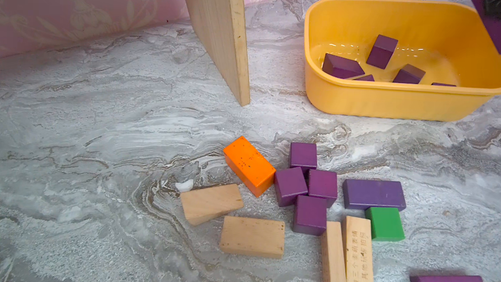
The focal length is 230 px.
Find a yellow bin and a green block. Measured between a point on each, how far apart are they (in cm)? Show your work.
Yellow bin: pixel (440, 33), depth ~ 33.8 cm
Green block: pixel (384, 218), depth ~ 23.4 cm
Difference in the image plane ~ 27.8 cm
Depth difference = 33.8 - 23.4 = 10.4 cm
Straight-line distance = sqrt(difference in the image plane**2 + depth difference**2) = sqrt(27.8**2 + 10.4**2) = 29.7 cm
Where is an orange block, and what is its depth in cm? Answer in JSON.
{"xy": [255, 170], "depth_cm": 24.4}
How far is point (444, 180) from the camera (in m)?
0.27
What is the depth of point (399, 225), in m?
0.23
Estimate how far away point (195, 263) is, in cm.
23.0
